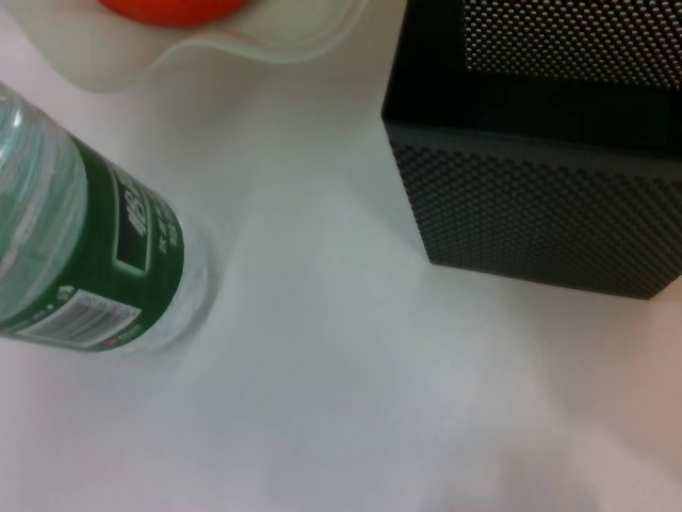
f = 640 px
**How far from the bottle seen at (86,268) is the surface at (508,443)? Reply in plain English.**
Around 13.2 centimeters, point to point.

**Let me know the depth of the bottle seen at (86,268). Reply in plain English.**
Maybe 16.4 centimeters.

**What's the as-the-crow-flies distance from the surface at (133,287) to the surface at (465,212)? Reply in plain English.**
Approximately 9.5 centimeters.

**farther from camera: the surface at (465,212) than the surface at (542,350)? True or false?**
false

